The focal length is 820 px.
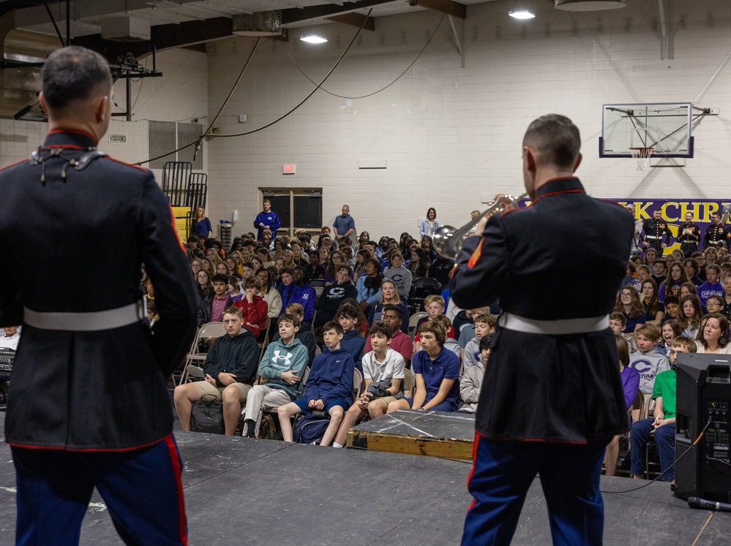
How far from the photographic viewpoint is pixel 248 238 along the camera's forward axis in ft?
45.8

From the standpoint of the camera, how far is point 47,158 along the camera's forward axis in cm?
179

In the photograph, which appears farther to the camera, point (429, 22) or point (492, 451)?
point (429, 22)

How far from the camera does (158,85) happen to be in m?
17.4

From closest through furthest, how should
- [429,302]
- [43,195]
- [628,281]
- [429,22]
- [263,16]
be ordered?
[43,195], [429,302], [628,281], [263,16], [429,22]

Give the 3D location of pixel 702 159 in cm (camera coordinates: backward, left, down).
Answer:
(-1415, -582, -196)

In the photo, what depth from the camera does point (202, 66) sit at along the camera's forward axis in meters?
18.8

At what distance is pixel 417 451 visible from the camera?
15.0 ft

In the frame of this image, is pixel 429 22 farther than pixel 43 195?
Yes

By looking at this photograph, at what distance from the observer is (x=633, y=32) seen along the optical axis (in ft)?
47.8

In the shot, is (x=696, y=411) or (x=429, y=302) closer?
(x=696, y=411)

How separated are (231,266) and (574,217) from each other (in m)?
8.71

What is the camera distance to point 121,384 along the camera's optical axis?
180 centimetres

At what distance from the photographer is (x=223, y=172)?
18859 millimetres

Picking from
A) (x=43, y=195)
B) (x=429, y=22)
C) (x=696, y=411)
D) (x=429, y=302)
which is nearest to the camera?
(x=43, y=195)

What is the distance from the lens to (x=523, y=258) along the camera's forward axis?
2068mm

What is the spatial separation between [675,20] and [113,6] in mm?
9335

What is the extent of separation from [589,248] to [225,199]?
17.4 meters

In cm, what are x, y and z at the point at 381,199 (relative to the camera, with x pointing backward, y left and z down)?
(-1714, -34, -153)

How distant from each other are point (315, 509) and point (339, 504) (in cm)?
12

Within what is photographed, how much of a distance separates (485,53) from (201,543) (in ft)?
46.0

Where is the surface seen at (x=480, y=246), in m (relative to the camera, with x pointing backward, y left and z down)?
(-2.09, -0.29, -0.07)

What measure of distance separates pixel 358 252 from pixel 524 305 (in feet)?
30.4
